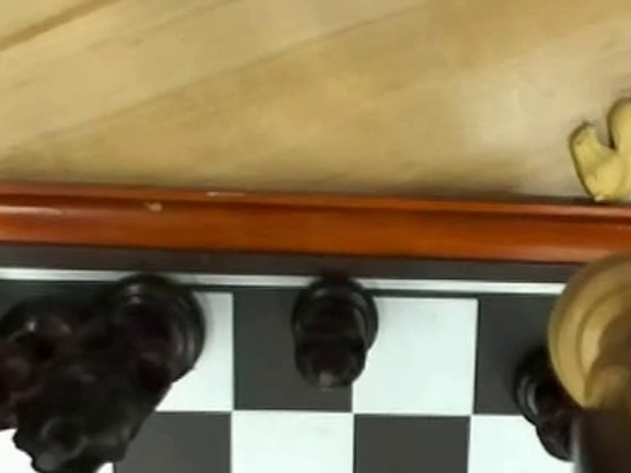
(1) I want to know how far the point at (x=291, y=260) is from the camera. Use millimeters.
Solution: ~392 millimeters
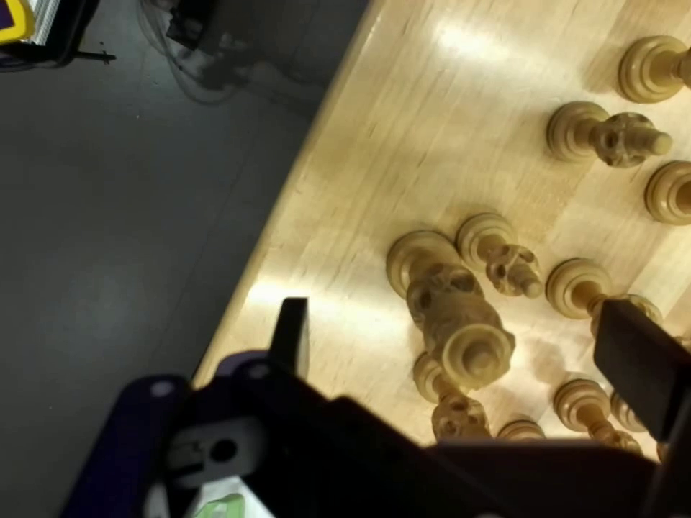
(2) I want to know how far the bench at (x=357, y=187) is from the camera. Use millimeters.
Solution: ~252 millimeters
